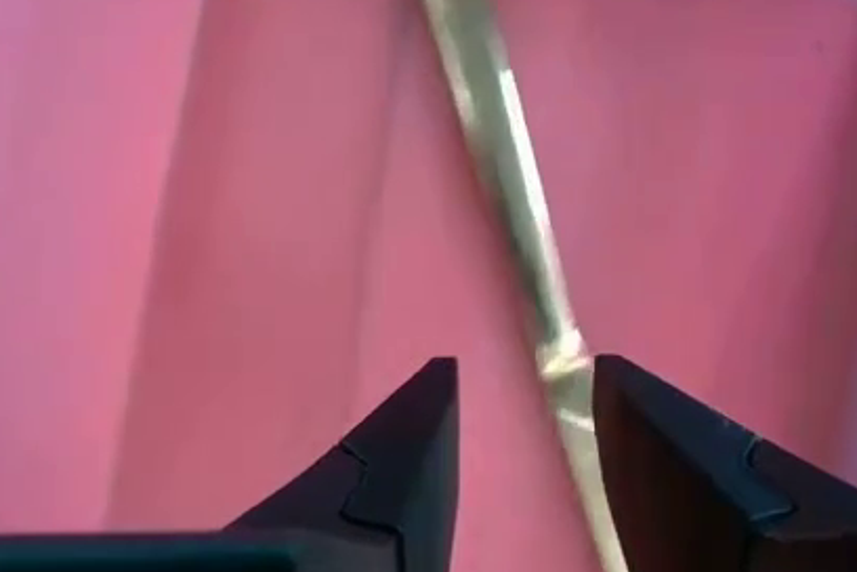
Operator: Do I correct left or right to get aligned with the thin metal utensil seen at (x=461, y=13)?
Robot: Left.
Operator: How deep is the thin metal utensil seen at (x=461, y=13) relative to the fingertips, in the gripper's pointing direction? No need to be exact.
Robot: Around 6 cm.
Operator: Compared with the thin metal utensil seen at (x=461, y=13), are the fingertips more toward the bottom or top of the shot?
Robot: Bottom.
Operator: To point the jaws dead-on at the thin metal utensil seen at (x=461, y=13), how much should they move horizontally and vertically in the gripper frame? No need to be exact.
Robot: Left: 1 cm and up: 6 cm.
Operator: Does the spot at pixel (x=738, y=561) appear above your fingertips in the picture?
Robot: No.
